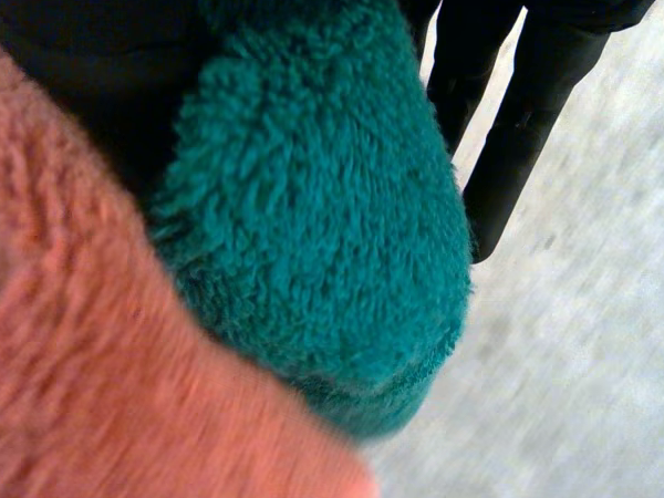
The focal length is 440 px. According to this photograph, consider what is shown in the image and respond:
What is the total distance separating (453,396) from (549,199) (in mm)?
242

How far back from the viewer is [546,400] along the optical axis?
0.46 meters

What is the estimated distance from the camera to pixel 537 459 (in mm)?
451

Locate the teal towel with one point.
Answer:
(318, 209)

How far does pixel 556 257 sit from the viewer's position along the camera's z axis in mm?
474

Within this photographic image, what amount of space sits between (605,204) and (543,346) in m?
0.17

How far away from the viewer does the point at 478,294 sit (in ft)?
1.55

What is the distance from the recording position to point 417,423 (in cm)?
46.0

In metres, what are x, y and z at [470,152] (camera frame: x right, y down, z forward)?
(0.158, -0.110, 0.493)

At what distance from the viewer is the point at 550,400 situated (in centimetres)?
45.7

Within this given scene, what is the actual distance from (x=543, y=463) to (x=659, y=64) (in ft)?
1.53

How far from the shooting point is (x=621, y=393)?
0.46 metres

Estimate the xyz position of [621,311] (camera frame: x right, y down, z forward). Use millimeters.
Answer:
(313, 68, 464)

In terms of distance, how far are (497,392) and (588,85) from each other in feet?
1.19

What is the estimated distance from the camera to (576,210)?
0.48 metres
